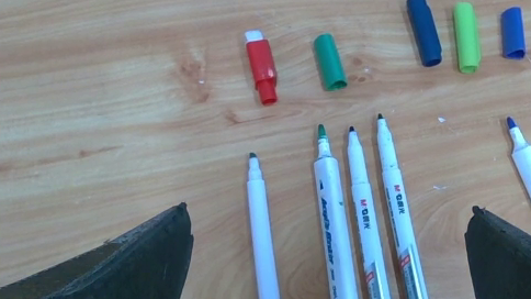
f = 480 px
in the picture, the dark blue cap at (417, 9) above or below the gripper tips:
above
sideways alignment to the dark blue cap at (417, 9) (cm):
right by 5
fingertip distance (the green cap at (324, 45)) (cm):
14
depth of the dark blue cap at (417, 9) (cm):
28
